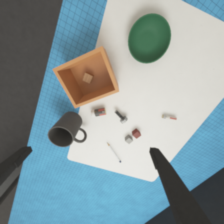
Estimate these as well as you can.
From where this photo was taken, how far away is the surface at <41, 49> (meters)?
1.114 meters

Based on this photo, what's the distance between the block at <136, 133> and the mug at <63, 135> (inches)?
10.5 inches

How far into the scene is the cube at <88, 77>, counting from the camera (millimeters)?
334 millimeters

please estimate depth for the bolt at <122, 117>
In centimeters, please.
39.9 centimeters

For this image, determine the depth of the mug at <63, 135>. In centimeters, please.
39.7 centimeters

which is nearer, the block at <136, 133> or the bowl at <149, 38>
The bowl

